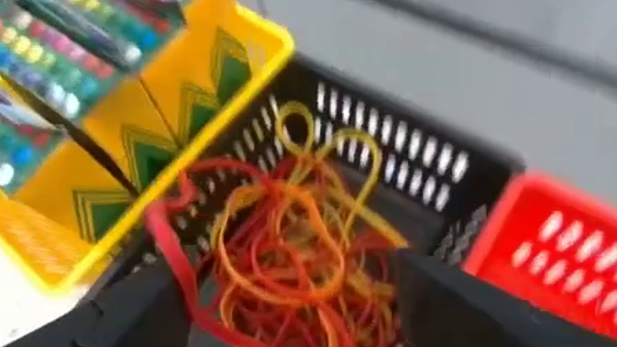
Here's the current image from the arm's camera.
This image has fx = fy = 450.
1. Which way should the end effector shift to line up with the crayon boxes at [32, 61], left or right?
left
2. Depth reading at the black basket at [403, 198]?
21.8 cm
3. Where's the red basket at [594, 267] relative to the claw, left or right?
right
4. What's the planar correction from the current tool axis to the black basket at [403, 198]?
right 5.8 cm, then down 2.6 cm
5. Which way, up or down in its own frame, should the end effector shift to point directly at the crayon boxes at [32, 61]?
up
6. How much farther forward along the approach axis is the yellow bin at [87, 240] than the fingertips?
6.0 cm
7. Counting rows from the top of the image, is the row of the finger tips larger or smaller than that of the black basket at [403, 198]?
larger
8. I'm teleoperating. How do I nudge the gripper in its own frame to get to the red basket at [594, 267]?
right 11.7 cm, then down 3.2 cm, then forward 5.2 cm
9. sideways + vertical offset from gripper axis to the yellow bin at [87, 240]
left 7.9 cm, then down 2.5 cm
